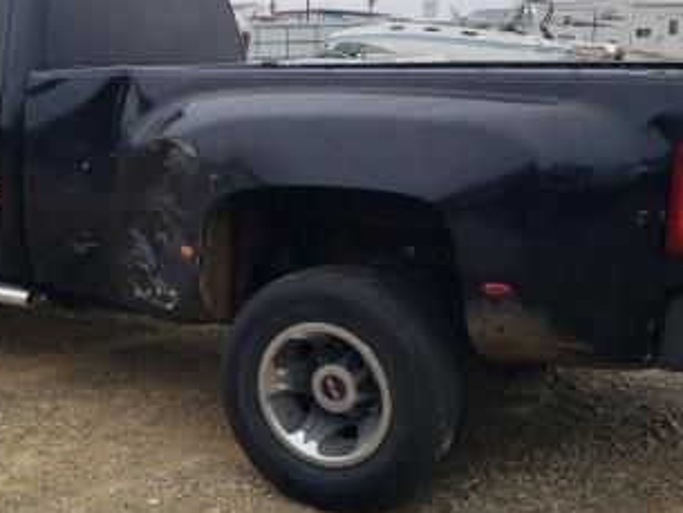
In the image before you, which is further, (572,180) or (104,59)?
(104,59)

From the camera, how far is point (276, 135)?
132 inches

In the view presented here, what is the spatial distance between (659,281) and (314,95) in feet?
3.76

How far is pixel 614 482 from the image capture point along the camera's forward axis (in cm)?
381

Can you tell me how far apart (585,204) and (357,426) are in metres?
1.02

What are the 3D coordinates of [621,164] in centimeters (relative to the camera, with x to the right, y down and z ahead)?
(74, -25, 296)

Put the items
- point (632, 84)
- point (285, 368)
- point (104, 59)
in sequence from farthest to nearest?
point (104, 59)
point (285, 368)
point (632, 84)

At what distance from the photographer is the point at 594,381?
481 centimetres

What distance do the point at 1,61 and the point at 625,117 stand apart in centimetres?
234

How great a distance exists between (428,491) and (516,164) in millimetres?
1202

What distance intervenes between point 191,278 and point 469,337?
3.15ft

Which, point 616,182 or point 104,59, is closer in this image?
point 616,182

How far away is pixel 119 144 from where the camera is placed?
371cm

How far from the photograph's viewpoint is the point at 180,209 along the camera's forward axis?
3.58 m

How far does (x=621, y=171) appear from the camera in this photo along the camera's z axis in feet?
9.73

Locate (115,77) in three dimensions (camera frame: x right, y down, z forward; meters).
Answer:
(-0.80, -0.64, 3.73)

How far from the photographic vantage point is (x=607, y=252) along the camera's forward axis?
302cm

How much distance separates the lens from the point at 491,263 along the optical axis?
3.12 metres

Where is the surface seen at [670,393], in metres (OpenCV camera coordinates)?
(1.36, 0.57, 4.71)

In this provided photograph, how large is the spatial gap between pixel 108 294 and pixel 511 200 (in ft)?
5.26

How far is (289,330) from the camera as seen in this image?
3.39 metres

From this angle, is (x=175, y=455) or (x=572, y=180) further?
(x=175, y=455)

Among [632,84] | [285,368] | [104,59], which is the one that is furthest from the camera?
[104,59]
